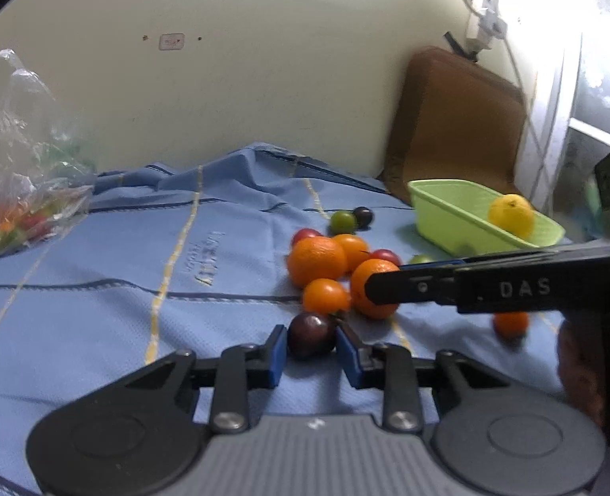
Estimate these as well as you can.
(1) Report the depth value at point (375, 255).
Solution: 21.1 centimeters.
(2) For this image, determine the depth of point (218, 330).
Solution: 16.5 centimeters.
(3) Depth to point (393, 411), please.
Solution: 6.1 centimeters.
